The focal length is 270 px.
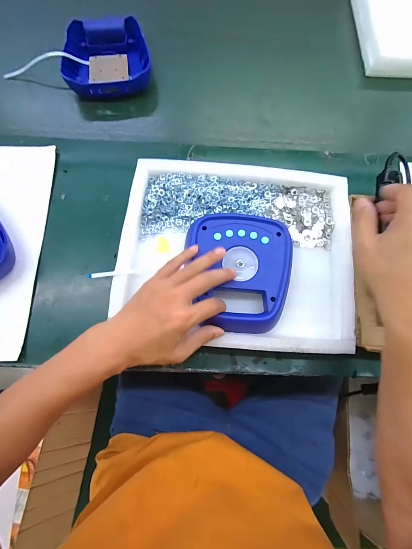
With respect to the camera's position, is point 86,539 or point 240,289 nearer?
point 86,539

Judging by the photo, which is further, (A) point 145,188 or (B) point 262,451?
(B) point 262,451

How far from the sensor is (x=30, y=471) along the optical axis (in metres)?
0.698

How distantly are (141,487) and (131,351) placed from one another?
18.5 cm

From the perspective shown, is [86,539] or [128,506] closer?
[86,539]

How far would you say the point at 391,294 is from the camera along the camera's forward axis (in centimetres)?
29.8

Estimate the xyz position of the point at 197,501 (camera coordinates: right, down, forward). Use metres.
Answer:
(-0.011, 0.301, 0.355)

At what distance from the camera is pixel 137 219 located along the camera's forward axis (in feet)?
1.416

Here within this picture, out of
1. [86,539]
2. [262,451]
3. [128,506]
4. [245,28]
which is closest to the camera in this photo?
[86,539]

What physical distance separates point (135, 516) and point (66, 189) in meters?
0.490

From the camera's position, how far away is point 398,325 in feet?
0.972

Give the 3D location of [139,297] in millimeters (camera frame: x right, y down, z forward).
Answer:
(-82, 28, 331)

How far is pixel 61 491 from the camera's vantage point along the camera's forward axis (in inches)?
29.77

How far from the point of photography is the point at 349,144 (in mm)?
526

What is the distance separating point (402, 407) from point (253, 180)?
14.72 inches

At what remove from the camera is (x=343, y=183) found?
0.447 metres

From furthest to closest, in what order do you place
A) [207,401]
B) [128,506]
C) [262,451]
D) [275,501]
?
[207,401] → [262,451] → [275,501] → [128,506]

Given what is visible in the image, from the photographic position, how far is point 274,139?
20.79 inches

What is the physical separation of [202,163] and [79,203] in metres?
0.226

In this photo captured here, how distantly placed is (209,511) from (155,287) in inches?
11.74

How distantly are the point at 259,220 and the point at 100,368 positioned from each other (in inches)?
11.78

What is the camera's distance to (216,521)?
1.098ft

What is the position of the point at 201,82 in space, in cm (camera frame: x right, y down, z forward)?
(-1.1, -44.4, 61.9)
